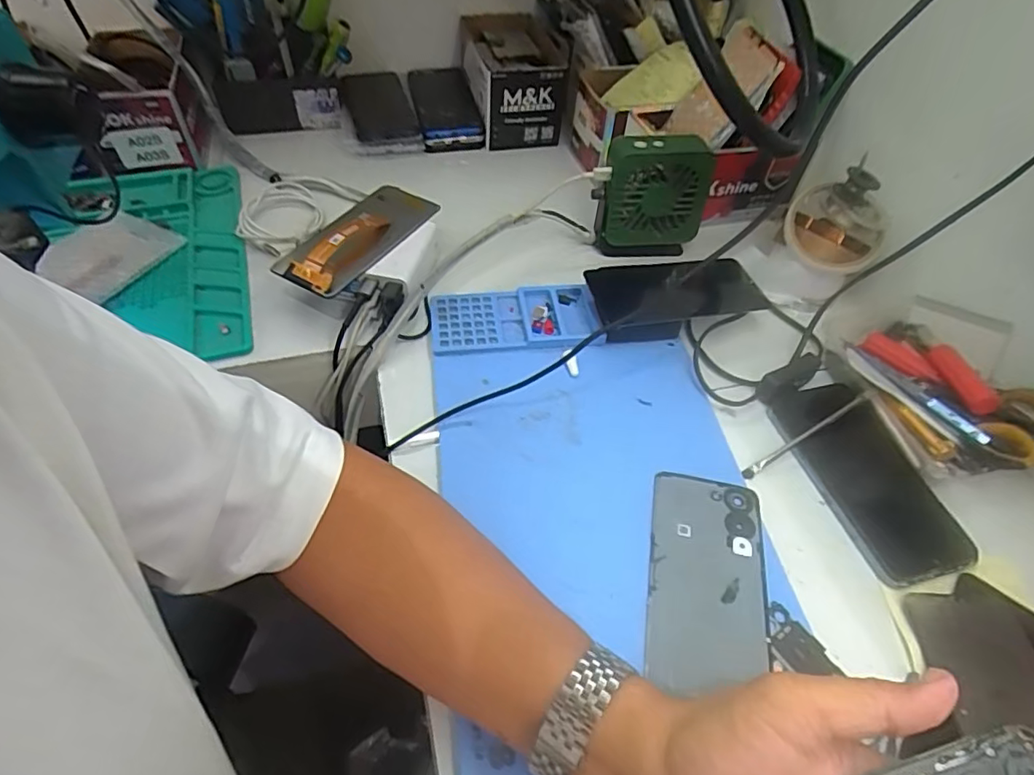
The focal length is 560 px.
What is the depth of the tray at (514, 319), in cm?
49.2
